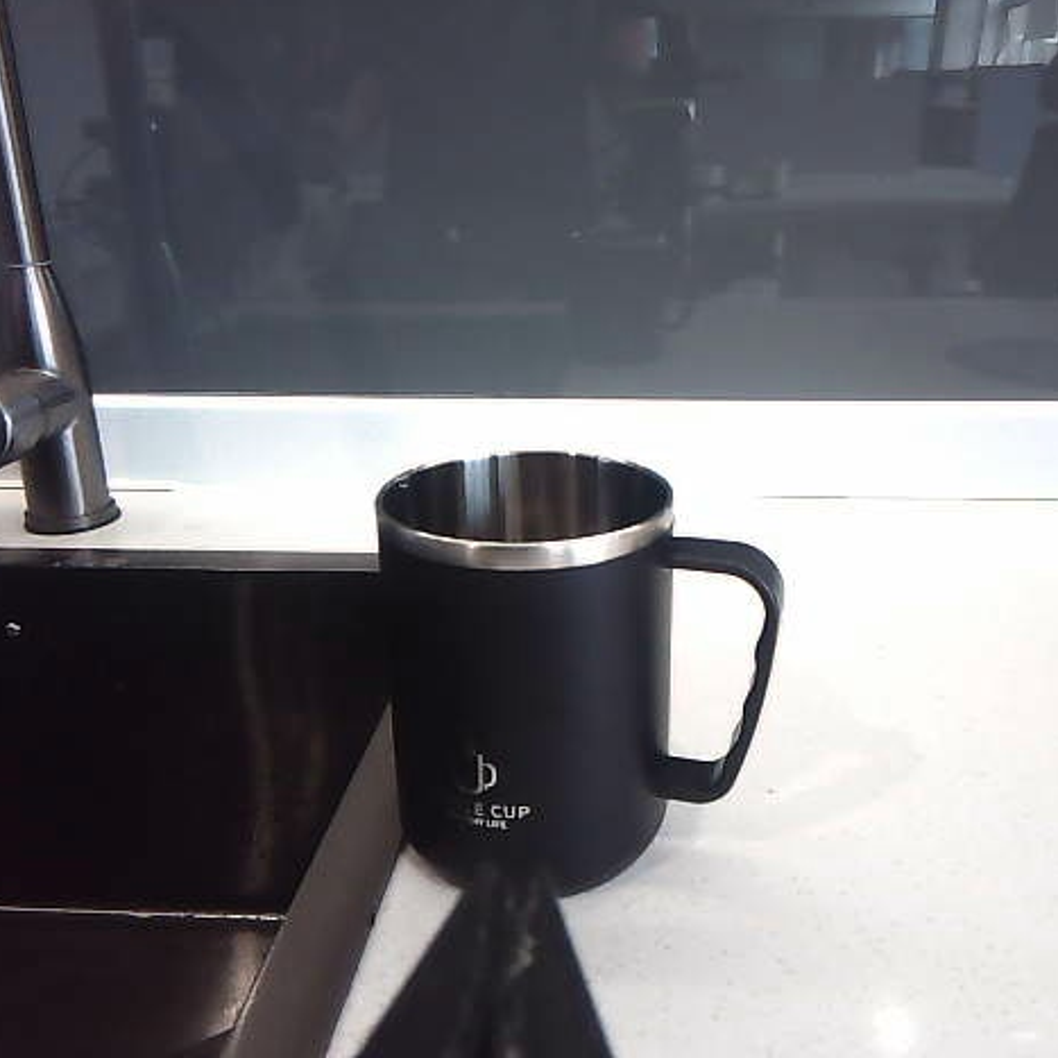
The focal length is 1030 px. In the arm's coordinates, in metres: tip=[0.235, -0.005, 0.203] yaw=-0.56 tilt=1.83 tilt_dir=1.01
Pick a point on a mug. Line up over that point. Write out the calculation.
Mug: at (526, 676)
Where the gripper would land: below the image
Error right in the image ≈ -0.015 m
Error up in the image ≈ 0.151 m
Image right, in the arm's axes = (cos(yaw), sin(yaw)) = (cos(-0.56), sin(-0.56)) = (0.847, -0.531)
Image up, in the arm's axes = (-sin(yaw), cos(yaw)) = (0.531, 0.847)
Move = error right · image right + error up · image up = -0.015 · (0.847, -0.531) + 0.151 · (0.531, 0.847) = (0.067, 0.136) m
Target = tip + move = (0.235, -0.005) + (0.067, 0.136) = (0.302, 0.131) m
Distance to move = √(0.067² + 0.136²) = 0.152 m
Already lined up (within 0.02 m)? 0.152 ≥ 0.02, so no
